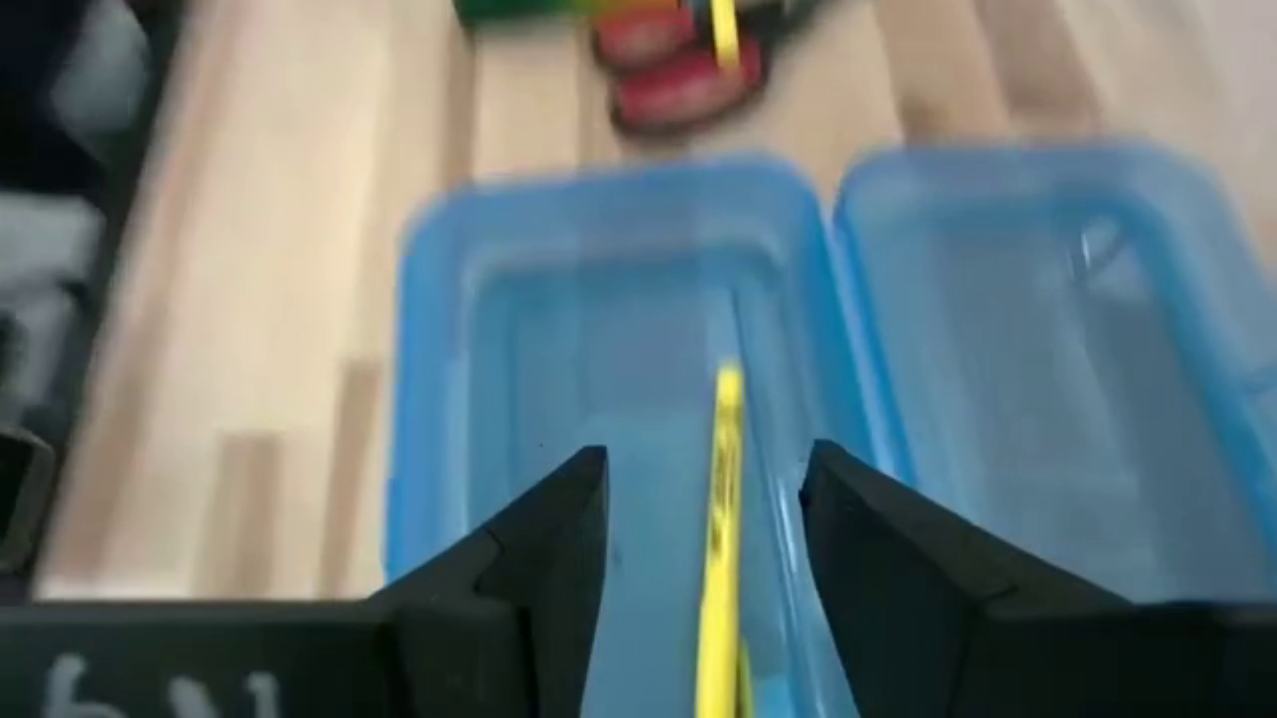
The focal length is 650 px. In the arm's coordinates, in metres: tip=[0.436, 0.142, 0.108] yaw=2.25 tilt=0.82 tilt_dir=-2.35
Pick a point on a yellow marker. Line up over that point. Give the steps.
Yellow marker: pixel (721, 523)
Where the gripper would land: (716, 563)
Offset right in the picture ≈ 0.001 m
Offset up in the picture ≈ 0.012 m
Picture right, in the arm's axes = (cos(yaw), sin(yaw)) = (cos(2.25), sin(2.25)) = (-0.628, 0.778)
Picture up, in the arm's axes = (-sin(yaw), cos(yaw)) = (-0.778, -0.628)
Move = offset right × picture right + offset up × picture up = 0.001 × (-0.628, 0.778) + 0.012 × (-0.778, -0.628) = (-0.010, -0.007) m
New position = tip + move = (0.436, 0.142) + (-0.010, -0.007) = (0.426, 0.135) m
Length of the move = √((-0.010)² + (-0.007)²) = 0.012 m
Lined up to begin with (within 0.02 m)? 0.012 < 0.02, so yes
